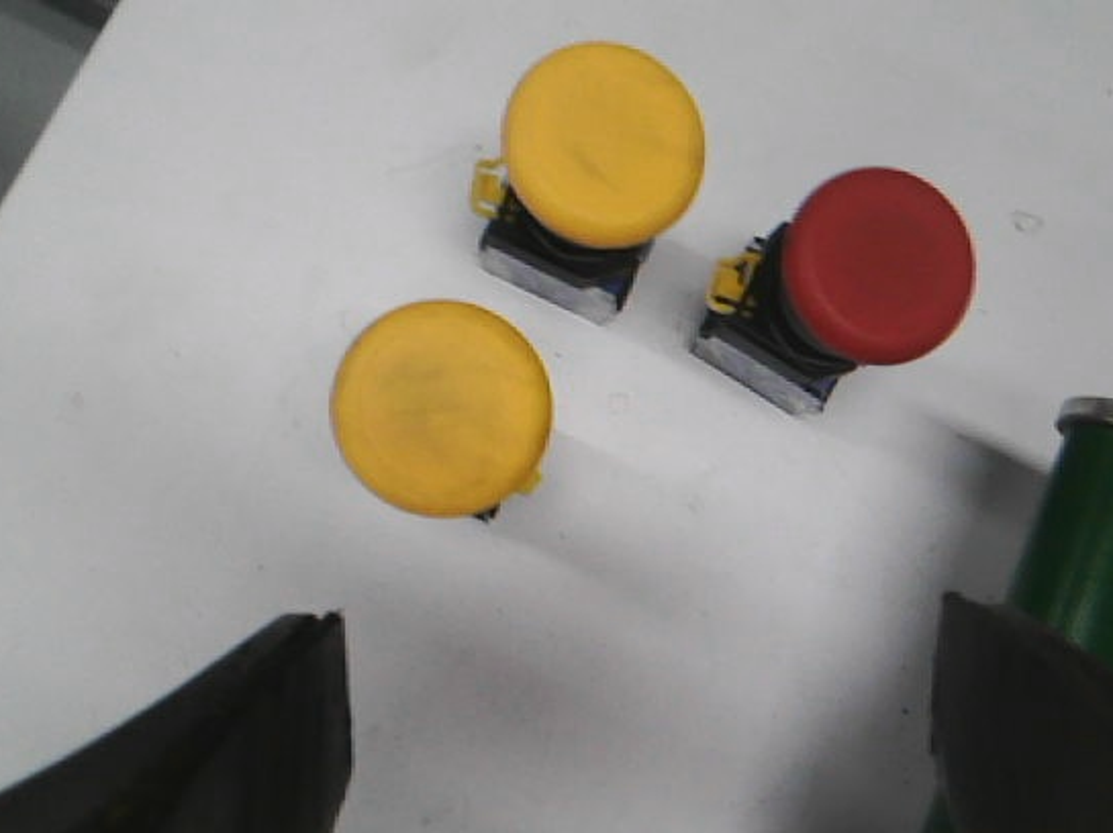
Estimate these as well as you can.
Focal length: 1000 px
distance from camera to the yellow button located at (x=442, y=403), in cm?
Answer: 17.4 cm
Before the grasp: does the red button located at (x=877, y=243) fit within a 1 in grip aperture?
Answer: Nope
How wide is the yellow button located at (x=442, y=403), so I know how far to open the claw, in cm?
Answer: 3.7 cm
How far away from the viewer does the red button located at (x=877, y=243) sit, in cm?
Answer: 19.1 cm
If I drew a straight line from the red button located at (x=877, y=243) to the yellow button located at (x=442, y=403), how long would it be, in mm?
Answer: 87 mm
